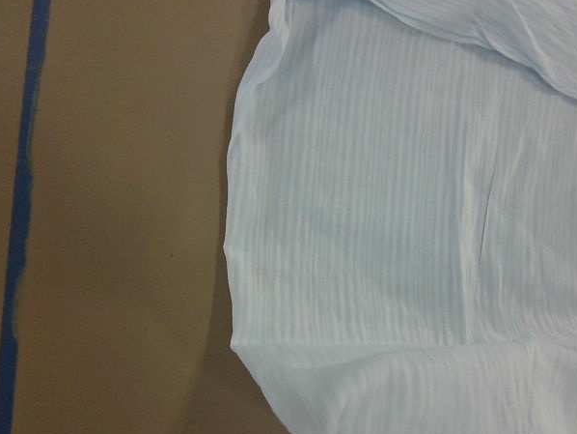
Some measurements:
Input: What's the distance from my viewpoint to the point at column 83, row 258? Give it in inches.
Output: 9.8 inches.
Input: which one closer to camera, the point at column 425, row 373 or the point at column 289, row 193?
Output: The point at column 425, row 373.
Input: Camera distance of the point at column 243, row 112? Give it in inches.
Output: 10.4 inches.
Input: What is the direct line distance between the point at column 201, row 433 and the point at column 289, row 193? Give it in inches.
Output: 5.7 inches.
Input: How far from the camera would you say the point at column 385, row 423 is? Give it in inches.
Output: 7.6 inches.
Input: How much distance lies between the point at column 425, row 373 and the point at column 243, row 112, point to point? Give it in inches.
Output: 6.8 inches.
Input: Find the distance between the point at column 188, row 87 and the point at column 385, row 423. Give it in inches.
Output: 8.1 inches.
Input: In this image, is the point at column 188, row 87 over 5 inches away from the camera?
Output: Yes.
